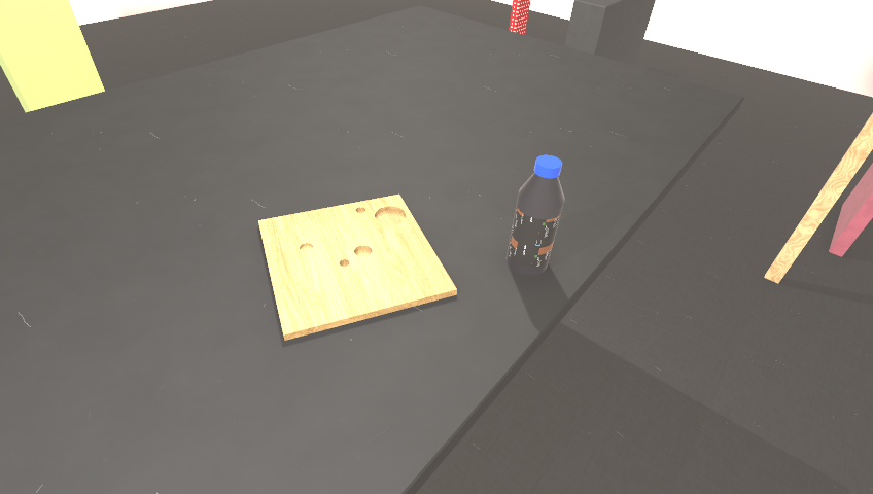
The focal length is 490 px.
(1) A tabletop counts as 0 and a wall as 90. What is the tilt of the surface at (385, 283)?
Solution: 0 deg
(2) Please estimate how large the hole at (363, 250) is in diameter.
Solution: 0.02 meters
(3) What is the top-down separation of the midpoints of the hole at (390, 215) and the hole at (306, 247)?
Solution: 0.13 meters
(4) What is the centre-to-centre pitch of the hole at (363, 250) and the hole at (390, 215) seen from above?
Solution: 0.09 meters
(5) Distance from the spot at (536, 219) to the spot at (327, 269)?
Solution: 0.26 meters
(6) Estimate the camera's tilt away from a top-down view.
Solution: 50 deg
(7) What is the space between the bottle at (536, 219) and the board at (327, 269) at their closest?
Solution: 0.09 meters
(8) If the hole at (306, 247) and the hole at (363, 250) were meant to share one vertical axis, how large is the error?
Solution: 0.07 meters
